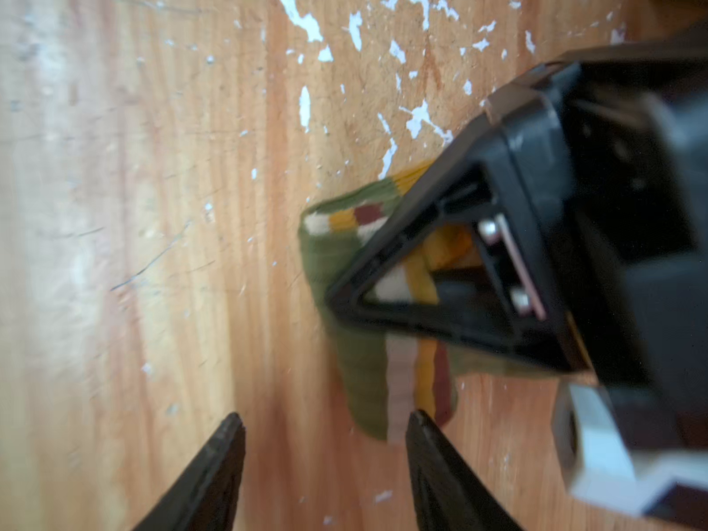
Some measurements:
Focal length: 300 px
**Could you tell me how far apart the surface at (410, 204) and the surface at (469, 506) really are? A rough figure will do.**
Approximately 6 cm

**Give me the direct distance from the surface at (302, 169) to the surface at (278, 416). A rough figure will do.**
Approximately 11 cm

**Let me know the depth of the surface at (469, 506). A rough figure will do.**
Approximately 6 cm

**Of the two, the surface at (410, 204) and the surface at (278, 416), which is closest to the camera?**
The surface at (410, 204)

